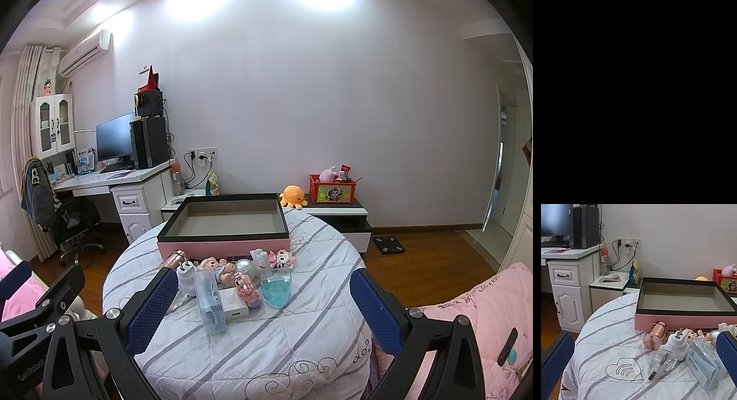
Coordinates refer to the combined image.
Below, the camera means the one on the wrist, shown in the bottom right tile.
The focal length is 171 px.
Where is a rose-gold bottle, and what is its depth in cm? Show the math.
Pixel: (655, 335)
Endpoints: (647, 348), (666, 324)
Apparent span = sqrt((666 - 647)^2 + (348 - 324)^2) = 31 px
Real span ≈ 6.7 cm
Distance = focal length * real span / apparent span = 171 * 6.7 / 31 = 37.0 cm
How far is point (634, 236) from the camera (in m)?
1.605
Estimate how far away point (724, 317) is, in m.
0.398
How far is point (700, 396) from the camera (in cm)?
22.7
